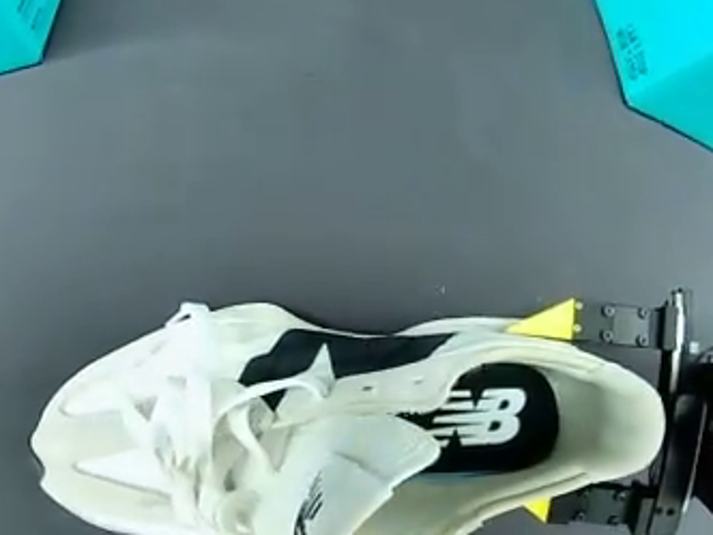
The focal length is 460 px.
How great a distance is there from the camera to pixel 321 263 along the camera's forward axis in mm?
248

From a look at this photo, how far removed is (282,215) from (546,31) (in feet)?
0.85

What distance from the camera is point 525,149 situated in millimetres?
283

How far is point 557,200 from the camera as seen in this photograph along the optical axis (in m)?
0.28

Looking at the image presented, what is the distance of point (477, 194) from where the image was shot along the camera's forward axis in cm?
27.1

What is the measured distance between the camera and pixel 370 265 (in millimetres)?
253

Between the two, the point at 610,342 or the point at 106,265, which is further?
the point at 106,265

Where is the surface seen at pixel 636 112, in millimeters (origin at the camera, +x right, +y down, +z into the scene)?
(232, -143, 313)

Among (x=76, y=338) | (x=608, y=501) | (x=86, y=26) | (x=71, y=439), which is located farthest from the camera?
(x=86, y=26)

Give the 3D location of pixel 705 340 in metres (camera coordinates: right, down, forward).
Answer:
(0.303, 0.040, 0.305)

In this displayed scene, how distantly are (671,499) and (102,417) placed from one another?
0.28 meters

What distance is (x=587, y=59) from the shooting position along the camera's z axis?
0.31m

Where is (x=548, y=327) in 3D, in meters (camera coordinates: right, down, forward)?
(0.096, 0.026, 0.211)

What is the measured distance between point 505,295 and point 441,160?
0.295 feet

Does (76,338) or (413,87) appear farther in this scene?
(413,87)

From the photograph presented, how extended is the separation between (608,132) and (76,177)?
0.36 metres

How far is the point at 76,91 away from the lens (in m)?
0.23

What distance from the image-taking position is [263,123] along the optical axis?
9.93 inches

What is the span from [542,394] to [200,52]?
0.922ft

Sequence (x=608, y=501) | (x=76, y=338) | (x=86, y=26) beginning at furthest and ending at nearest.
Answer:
1. (x=86, y=26)
2. (x=76, y=338)
3. (x=608, y=501)

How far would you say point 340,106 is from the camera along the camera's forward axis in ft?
0.86

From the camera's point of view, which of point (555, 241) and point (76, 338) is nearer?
point (76, 338)

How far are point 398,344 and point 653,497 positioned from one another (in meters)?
0.16
